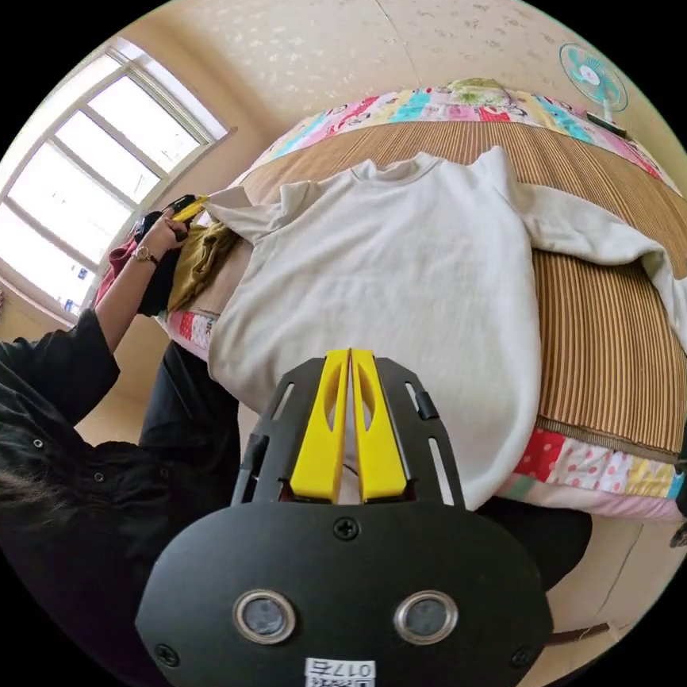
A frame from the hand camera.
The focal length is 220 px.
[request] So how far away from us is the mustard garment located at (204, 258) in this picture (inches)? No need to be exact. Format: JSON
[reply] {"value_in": 21}
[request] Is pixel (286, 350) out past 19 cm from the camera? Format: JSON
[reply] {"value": true}
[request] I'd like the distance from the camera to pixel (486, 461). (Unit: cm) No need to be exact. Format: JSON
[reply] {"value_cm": 18}
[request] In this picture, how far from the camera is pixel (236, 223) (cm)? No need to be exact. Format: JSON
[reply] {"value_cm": 49}
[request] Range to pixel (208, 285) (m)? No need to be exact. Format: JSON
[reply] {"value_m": 0.55}
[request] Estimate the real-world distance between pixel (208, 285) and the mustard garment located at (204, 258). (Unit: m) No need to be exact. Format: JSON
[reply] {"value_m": 0.08}
